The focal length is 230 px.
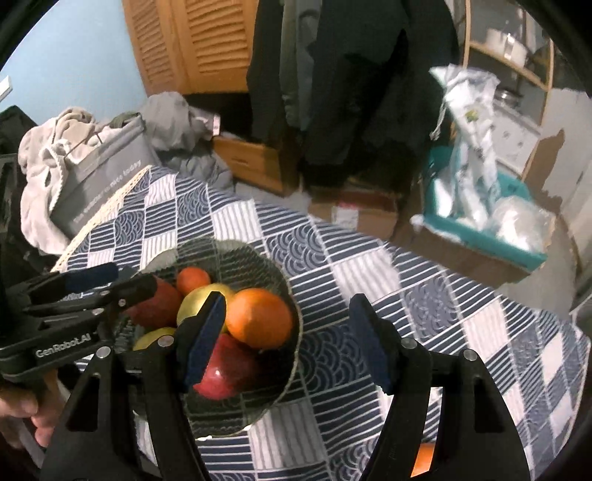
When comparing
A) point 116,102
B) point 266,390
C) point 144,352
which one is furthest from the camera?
point 116,102

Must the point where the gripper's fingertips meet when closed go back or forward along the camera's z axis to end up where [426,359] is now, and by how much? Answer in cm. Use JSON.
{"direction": "back", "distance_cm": 6.8}

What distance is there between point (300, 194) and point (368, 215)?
35.0 cm

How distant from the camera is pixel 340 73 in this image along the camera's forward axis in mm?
329

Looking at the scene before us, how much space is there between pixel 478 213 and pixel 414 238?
166mm

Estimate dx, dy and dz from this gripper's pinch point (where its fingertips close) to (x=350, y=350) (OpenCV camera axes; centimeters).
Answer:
(6.5, 7.7, 7.9)

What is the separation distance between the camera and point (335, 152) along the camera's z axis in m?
0.480

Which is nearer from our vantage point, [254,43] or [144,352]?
[144,352]

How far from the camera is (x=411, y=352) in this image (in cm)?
6.7

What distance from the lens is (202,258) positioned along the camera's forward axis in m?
0.324

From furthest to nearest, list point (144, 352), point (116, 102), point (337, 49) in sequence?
point (116, 102)
point (337, 49)
point (144, 352)

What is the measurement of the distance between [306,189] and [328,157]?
1.308 ft

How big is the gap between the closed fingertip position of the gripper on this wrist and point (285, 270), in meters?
0.164

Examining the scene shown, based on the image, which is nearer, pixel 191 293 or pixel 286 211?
pixel 191 293

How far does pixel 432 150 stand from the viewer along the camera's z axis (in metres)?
0.438

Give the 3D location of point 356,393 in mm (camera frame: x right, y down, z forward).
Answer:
(69, 151, 178)

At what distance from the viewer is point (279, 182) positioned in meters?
0.822

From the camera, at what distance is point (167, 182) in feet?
1.351

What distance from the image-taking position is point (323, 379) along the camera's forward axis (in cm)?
19.5

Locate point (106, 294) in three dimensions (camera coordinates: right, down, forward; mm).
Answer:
(-108, 33, 103)

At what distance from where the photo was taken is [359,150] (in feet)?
1.774

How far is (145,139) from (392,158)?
0.623 meters

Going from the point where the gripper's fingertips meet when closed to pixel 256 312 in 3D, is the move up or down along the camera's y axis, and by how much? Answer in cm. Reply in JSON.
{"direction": "down", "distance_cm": 2.8}

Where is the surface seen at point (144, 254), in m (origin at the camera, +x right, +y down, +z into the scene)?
(-0.246, 0.026, 0.342)

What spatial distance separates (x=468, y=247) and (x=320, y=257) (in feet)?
1.061

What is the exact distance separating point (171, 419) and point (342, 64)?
1.548 ft
